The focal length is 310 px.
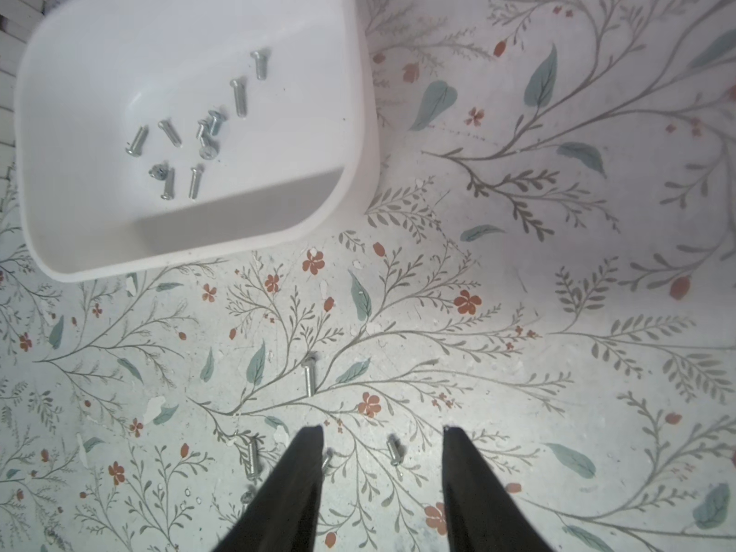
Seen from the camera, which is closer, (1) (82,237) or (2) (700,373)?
(2) (700,373)

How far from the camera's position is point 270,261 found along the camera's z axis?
0.229m

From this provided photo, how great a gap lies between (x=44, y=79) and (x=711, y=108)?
0.403 metres

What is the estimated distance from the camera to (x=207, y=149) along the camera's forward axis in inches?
9.37

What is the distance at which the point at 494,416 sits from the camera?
6.99 inches

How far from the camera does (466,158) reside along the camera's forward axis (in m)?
0.182

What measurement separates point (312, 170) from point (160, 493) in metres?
0.275

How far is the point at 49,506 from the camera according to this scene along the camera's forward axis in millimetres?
312

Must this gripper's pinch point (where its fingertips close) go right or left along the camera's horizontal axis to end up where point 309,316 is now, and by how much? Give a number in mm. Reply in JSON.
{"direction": "left", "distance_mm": 45}

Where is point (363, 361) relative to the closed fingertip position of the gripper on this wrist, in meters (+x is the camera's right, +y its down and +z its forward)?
(-0.007, 0.003, 0.109)

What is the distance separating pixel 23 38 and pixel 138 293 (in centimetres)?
26.8

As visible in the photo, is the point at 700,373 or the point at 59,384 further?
the point at 59,384

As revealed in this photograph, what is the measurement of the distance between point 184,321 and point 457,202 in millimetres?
228

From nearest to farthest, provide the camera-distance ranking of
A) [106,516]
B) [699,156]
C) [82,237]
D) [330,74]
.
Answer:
[699,156], [330,74], [82,237], [106,516]

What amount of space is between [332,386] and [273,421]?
0.179 ft

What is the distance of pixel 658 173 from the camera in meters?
0.150

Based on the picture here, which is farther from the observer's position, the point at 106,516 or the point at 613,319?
the point at 106,516

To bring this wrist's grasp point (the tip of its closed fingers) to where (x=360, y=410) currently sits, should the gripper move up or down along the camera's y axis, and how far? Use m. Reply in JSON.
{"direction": "down", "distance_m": 0.034}

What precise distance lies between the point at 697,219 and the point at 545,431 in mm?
126

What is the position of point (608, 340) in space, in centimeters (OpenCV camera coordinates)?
(12.7, 3.2, 15.8)

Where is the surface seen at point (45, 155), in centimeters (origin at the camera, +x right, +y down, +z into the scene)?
(-22.6, -7.9, 22.4)

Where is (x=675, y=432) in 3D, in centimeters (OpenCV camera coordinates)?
(15.4, 7.3, 14.9)

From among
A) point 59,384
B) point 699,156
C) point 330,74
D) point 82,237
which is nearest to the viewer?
point 699,156

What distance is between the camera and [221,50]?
0.752 feet

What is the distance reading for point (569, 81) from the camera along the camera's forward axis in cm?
16.3

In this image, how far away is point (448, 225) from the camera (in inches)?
7.31

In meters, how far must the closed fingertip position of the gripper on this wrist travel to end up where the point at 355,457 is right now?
0.128
